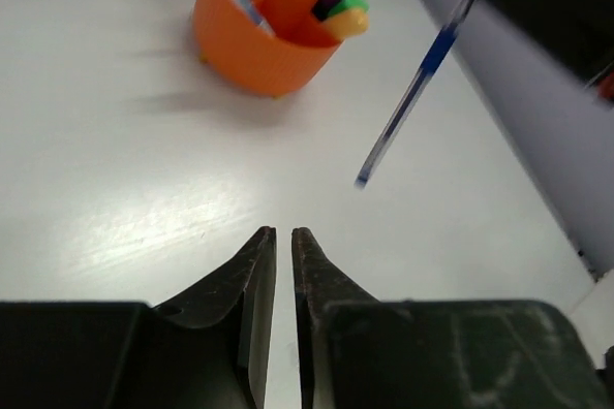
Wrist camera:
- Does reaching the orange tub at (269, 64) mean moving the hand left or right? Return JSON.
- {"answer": "left"}
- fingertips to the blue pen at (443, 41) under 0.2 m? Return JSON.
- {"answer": true}
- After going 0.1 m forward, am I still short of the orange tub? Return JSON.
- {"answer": true}
